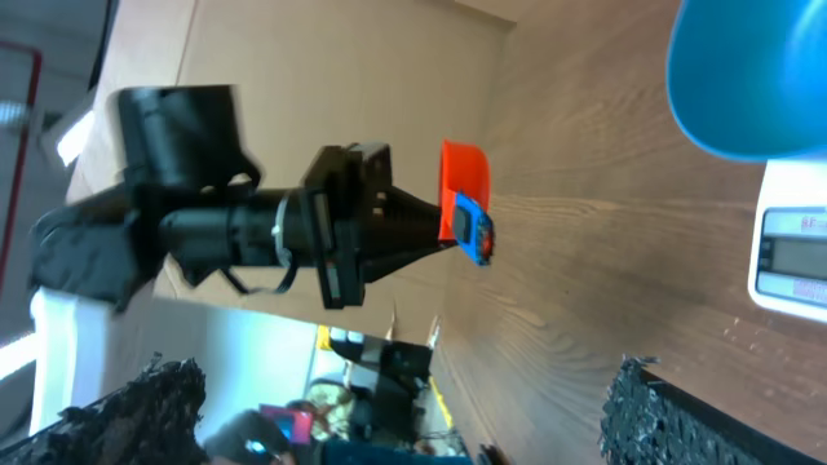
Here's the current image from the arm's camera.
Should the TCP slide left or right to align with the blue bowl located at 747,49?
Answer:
right
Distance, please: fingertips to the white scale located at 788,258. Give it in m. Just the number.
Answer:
0.276
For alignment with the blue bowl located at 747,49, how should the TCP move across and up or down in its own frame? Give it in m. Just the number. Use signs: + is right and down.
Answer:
(0.206, -0.066)
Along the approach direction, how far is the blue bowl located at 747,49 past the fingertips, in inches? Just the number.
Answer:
8.2
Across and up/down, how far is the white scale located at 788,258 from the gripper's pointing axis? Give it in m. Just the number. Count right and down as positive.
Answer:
(0.226, 0.048)
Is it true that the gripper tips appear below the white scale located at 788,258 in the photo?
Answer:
yes
